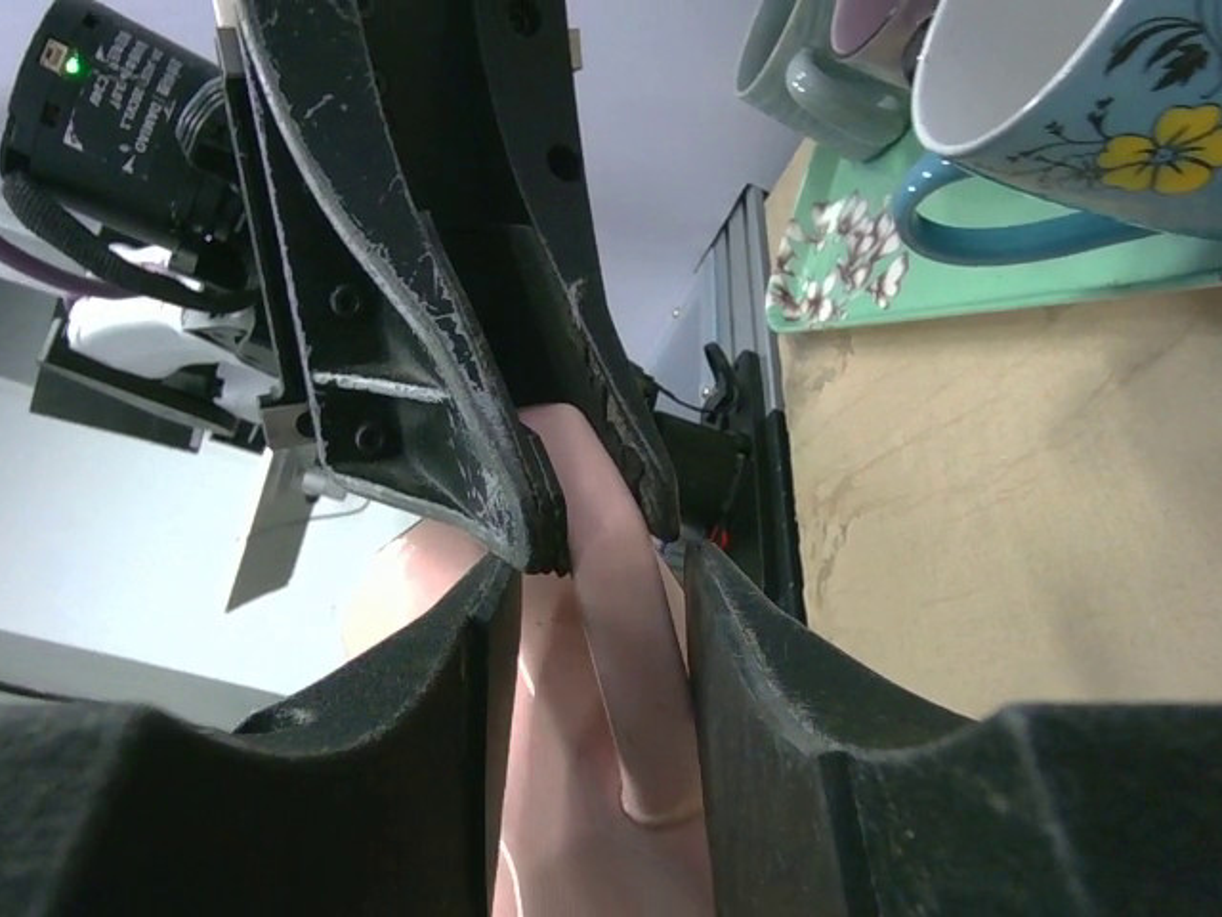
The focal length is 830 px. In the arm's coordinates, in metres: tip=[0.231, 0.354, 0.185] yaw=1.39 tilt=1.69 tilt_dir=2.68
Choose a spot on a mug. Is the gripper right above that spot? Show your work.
Mug: pixel (1188, 115)
Where the gripper would land: (602, 556)
Error right in the image: about 0.105 m
Error up in the image: about 0.066 m
Image right, in the arm's axes = (cos(yaw), sin(yaw)) = (cos(1.39), sin(1.39)) = (0.180, 0.984)
Image up, in the arm's axes = (-sin(yaw), cos(yaw)) = (-0.984, 0.180)
Move = error right * image right + error up * image up = 0.105 * (0.180, 0.984) + 0.066 * (-0.984, 0.180) = (-0.046, 0.115) m
Target = tip + move = (0.231, 0.354) + (-0.046, 0.115) = (0.185, 0.469) m
Length of the move = sqrt((-0.046)^2 + 0.115^2) = 0.124 m
Lined up (within 0.02 m)? 0.124 >= 0.02, so no
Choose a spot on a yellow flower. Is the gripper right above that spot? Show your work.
Yellow flower: pixel (1165, 163)
Where the gripper would land: (602, 556)
Error right in the image: about 0.096 m
Error up in the image: about 0.071 m
Image right, in the arm's axes = (cos(yaw), sin(yaw)) = (cos(1.39), sin(1.39)) = (0.180, 0.984)
Image up, in the arm's axes = (-sin(yaw), cos(yaw)) = (-0.984, 0.180)
Move = error right * image right + error up * image up = 0.096 * (0.180, 0.984) + 0.071 * (-0.984, 0.180) = (-0.053, 0.107) m
Target = tip + move = (0.231, 0.354) + (-0.053, 0.107) = (0.178, 0.461) m
Length of the move = sqrt((-0.053)^2 + 0.107^2) = 0.119 m
Lined up (within 0.02 m)? 0.119 >= 0.02, so no
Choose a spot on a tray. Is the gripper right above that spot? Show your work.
Tray: pixel (850, 281)
Where the gripper would land: (602, 556)
Error right in the image: about -0.014 m (measured in the arm's xy plane; from this camera angle, the point appears right of the landing spot)
Error up in the image: about 0.327 m
Image right, in the arm's axes = (cos(yaw), sin(yaw)) = (cos(1.39), sin(1.39)) = (0.180, 0.984)
Image up, in the arm's axes = (-sin(yaw), cos(yaw)) = (-0.984, 0.180)
Move = error right * image right + error up * image up = -0.014 * (0.180, 0.984) + 0.327 * (-0.984, 0.180) = (-0.324, 0.045) m
Target = tip + move = (0.231, 0.354) + (-0.324, 0.045) = (-0.093, 0.399) m
Length of the move = sqrt((-0.324)^2 + 0.045^2) = 0.327 m
Lined up (within 0.02 m)? 0.327 >= 0.02, so no
